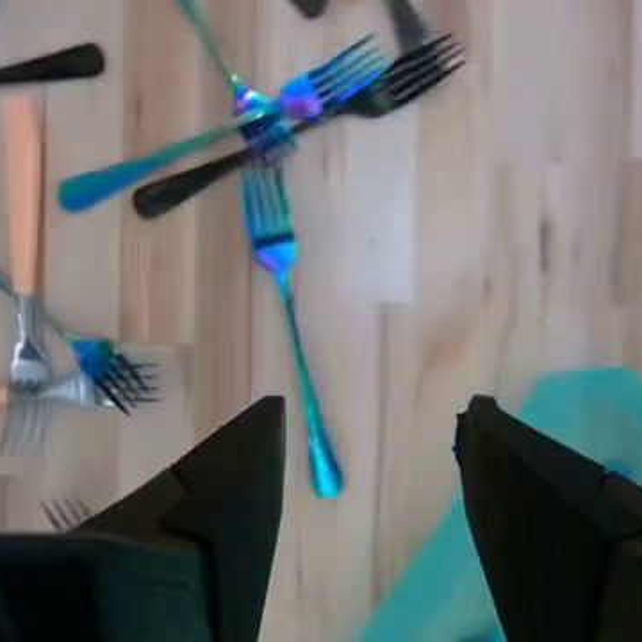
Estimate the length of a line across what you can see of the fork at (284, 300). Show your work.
Physical span: about 20.2 cm
Opposite edges: (258, 164), (323, 496)
Apparent span = sqrt((323 - 258)^2 + (496 - 164)^2) = 338 px
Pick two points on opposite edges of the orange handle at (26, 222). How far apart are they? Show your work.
Physical span: about 11.6 cm
Opposite edges: (20, 96), (30, 294)
Apparent span = sqrt((30 - 20)^2 + (294 - 96)^2) = 198 px
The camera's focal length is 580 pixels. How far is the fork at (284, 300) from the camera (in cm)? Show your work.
Distance = focal length * physical span / apparent span = 580 * 20.2 / 338 = 34.7 cm
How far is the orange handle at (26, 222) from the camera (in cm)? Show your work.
Distance = focal length * physical span / apparent span = 580 * 11.6 / 198 = 34.0 cm
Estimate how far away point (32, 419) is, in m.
0.337
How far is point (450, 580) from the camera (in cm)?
35.1
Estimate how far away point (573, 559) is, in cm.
6.6
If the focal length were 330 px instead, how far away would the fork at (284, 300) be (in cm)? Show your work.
Distance = focal length * physical span / apparent span = 330 * 20.2 / 338 = 19.7 cm
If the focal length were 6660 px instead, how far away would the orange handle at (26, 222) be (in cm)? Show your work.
Distance = focal length * physical span / apparent span = 6660 * 11.6 / 198 = 390.2 cm
